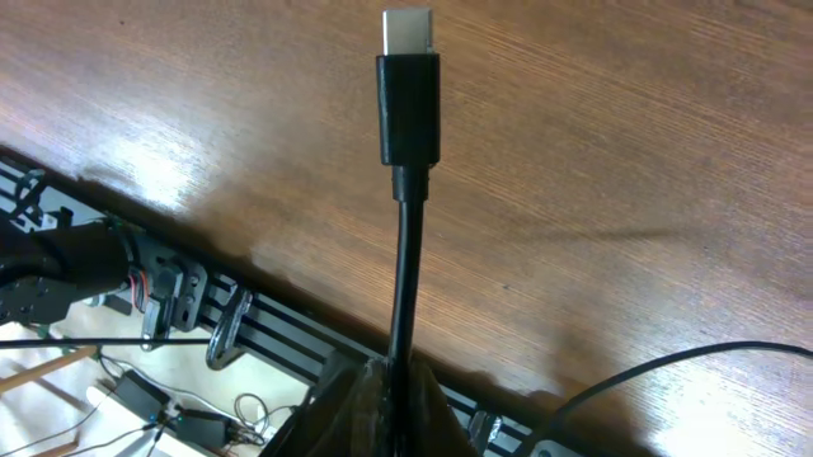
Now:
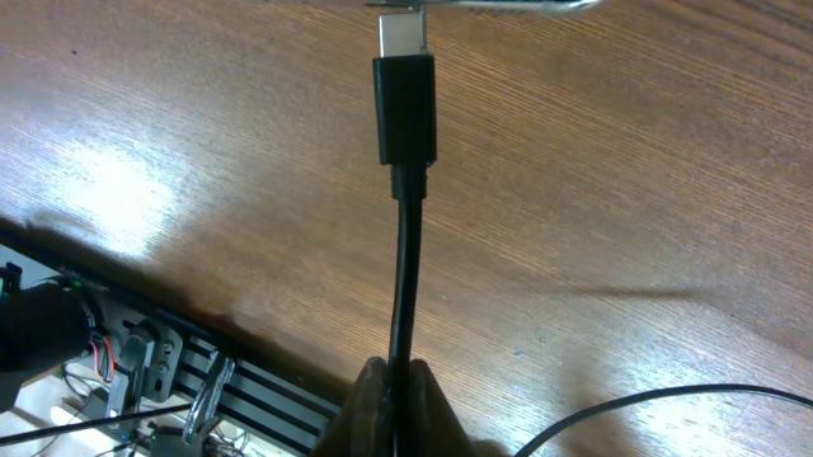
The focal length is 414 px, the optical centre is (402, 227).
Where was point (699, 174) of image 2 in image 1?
[671, 114]
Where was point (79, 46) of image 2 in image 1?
[126, 17]
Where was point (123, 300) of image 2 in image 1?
[158, 238]
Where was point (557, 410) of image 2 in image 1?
[543, 341]
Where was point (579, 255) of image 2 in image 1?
[562, 193]
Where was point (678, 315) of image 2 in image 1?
[656, 248]
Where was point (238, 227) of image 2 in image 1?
[257, 175]
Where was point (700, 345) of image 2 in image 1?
[676, 277]
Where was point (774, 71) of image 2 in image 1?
[738, 16]
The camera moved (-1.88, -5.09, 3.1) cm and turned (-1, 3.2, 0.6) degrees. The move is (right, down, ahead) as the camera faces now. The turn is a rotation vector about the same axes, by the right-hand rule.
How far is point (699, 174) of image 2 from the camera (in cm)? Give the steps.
In image 1: (671, 114)
Lens distortion: small
Corrected for the turn = (671, 114) rotated by (1, -3.2, -0.6) degrees = (639, 108)
Shift in y = 108 − 174 = -66 px
Pixels from centre = 108 − 227 = -119 px
Depth = (focal length × move down − pixels from centre × move ahead) / shift = (414 × (-5.09) − (-119) × 3.1) / (-66) = (-2107.26 − (-368.9)) / (-66) = -1738.36 / (-66) = 26.3 cm
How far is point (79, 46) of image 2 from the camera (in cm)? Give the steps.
In image 1: (126, 17)
Lens distortion: small
Corrected for the turn = (126, 17) rotated by (1, -3.2, -0.6) degrees = (86, 2)
Shift in y = 2 − 46 = -44 px
Pixels from centre = 2 − 227 = -225 px
Depth = (focal length × move down − pixels from centre × move ahead) / shift = (414 × (-5.09) − (-225) × 3.1) / (-44) = (-2107.26 − (-697.5)) / (-44) = -1409.76 / (-44) = 32.0 cm
